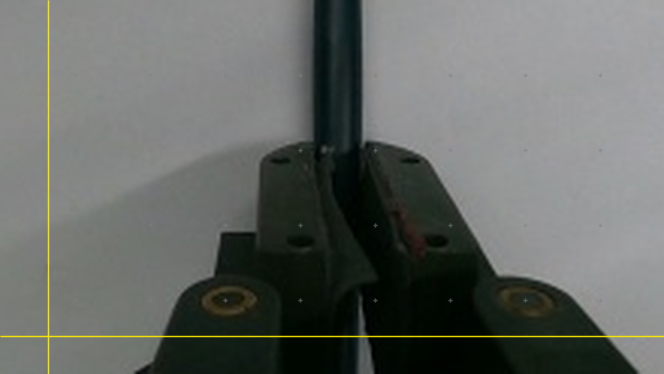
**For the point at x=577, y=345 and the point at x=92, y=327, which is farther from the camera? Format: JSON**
{"answer": "point at x=92, y=327"}

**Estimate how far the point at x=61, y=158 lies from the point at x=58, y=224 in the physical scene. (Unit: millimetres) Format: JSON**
{"answer_mm": 11}

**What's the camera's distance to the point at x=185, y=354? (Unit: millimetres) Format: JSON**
{"answer_mm": 62}

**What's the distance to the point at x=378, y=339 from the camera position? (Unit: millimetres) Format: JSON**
{"answer_mm": 84}

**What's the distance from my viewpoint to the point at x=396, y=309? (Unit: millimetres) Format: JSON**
{"answer_mm": 77}

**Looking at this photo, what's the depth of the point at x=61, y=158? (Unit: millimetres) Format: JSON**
{"answer_mm": 103}

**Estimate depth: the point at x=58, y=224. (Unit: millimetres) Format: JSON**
{"answer_mm": 102}

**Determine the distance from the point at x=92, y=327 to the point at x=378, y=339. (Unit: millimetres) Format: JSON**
{"answer_mm": 48}

